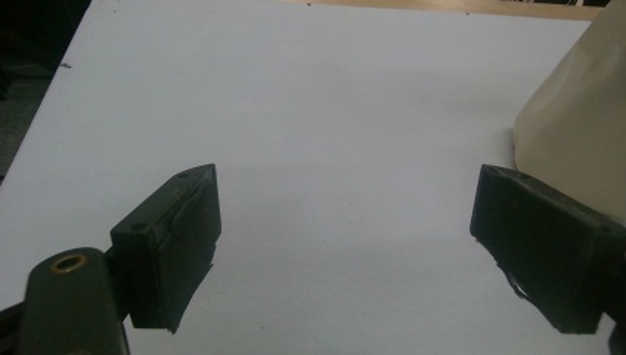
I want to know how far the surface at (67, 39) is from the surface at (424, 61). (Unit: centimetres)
126.5
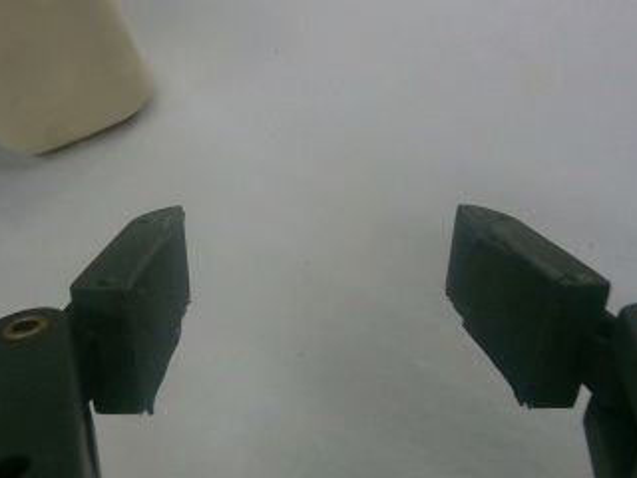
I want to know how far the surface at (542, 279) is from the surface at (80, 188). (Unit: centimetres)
19.9
